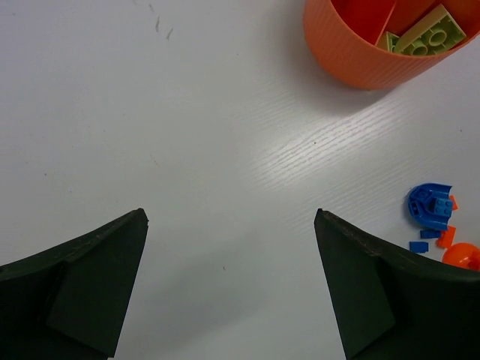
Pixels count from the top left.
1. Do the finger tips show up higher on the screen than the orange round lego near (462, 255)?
yes
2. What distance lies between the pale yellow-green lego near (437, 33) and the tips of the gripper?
~9.9 inches
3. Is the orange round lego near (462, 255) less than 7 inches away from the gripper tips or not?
no
